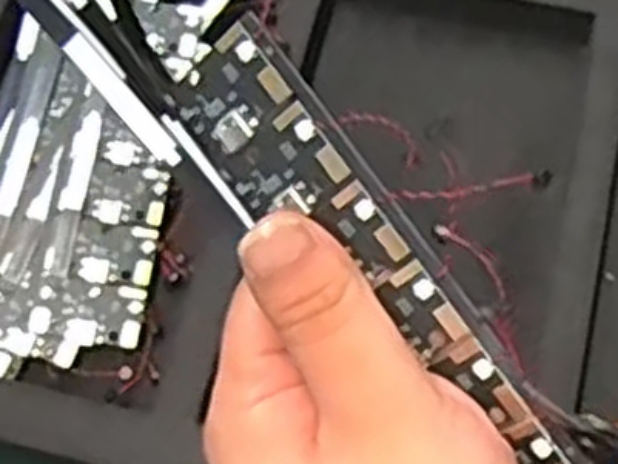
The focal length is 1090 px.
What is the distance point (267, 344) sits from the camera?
25.3cm

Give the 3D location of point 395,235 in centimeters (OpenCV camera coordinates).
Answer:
(1.9, 0.1, 24.5)

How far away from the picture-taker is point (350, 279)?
9.52 inches

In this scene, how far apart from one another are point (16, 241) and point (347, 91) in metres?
0.137

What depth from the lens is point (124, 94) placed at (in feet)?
0.851

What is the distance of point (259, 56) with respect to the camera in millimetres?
246

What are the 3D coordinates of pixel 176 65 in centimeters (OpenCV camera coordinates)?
(-5.0, -6.2, 41.0)

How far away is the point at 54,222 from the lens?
1.260 ft

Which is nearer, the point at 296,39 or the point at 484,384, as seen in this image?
the point at 484,384

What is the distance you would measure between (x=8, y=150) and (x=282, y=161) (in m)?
0.183

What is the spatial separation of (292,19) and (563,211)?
0.401 feet

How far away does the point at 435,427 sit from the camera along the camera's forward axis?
230mm

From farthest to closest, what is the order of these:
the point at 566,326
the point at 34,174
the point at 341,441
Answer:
the point at 34,174
the point at 566,326
the point at 341,441

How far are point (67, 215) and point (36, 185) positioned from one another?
0.73 inches

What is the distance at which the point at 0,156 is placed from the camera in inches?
15.83

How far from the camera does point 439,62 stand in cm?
42.5

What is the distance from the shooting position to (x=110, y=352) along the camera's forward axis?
0.370 metres

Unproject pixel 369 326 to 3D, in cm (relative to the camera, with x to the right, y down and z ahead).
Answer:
(1.3, 2.1, 23.8)

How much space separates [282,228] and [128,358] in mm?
149

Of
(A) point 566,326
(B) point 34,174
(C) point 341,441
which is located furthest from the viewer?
(B) point 34,174

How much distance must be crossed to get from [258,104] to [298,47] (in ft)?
0.502

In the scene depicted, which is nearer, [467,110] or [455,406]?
[455,406]

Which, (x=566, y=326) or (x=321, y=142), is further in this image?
(x=566, y=326)
